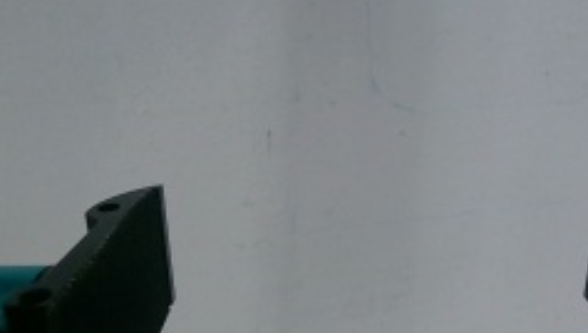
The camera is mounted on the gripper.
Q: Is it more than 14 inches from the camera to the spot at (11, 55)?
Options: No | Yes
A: No
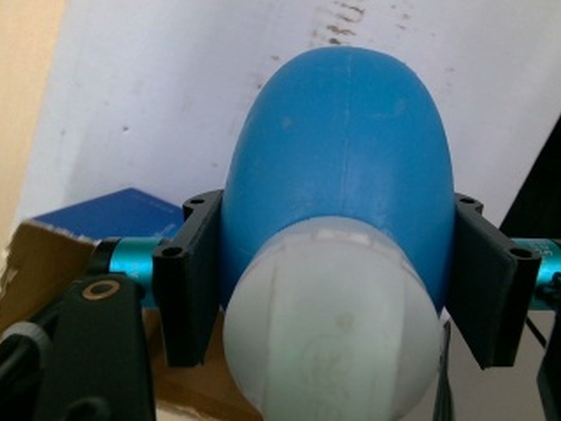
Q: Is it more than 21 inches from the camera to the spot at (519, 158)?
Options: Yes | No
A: No
